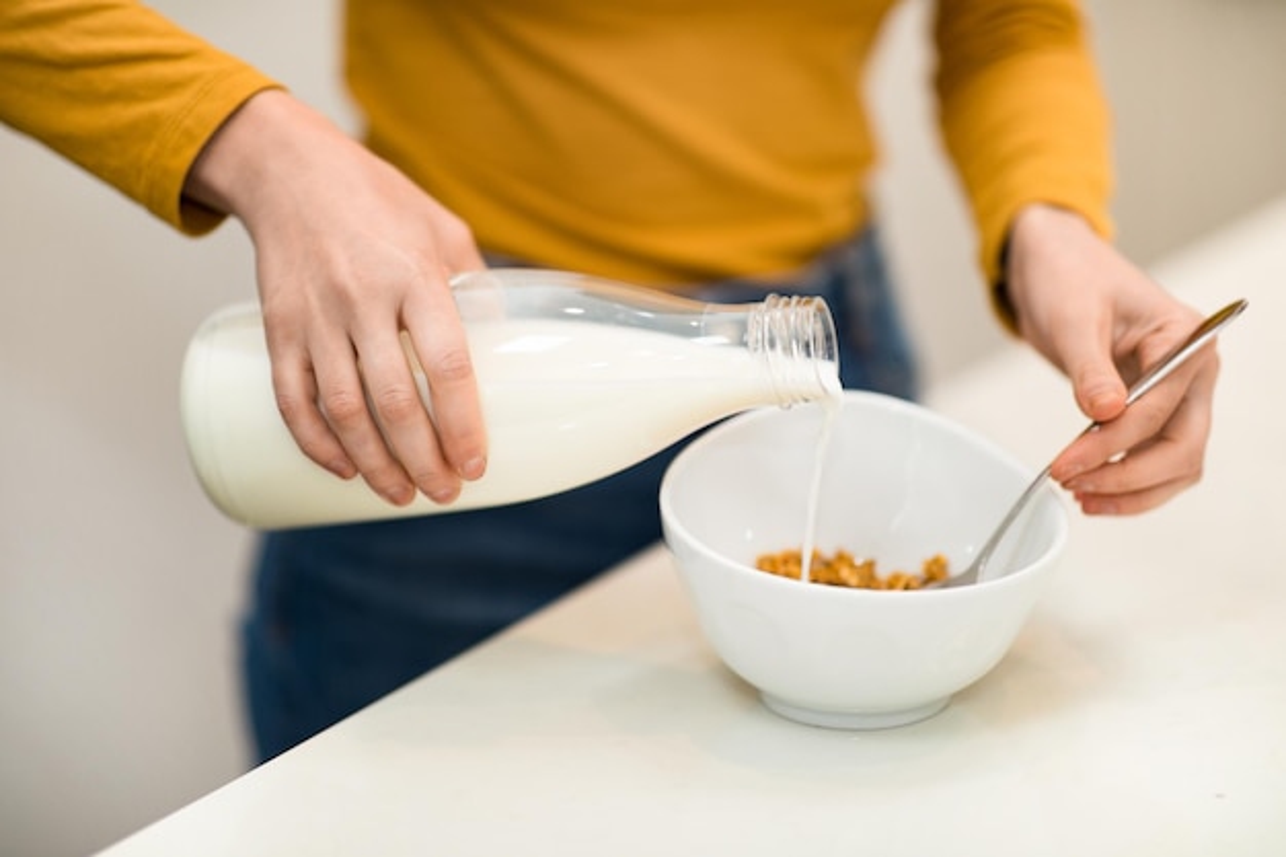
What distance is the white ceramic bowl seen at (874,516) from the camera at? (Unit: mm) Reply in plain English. 850 mm or so.
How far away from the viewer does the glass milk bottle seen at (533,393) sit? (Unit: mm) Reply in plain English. Roughly 755 mm.
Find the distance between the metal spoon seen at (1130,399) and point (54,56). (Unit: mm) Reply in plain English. They're about 419 mm apart.
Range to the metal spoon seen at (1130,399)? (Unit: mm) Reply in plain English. Depth: 800 mm.
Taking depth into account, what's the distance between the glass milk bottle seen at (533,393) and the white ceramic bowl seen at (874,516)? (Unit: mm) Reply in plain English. I'd say 168 mm.
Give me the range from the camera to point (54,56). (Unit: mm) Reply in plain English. Somewhere near 789 mm.
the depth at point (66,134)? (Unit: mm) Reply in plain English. Looks like 805 mm.
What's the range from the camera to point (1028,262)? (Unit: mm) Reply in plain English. I'd say 885 mm.
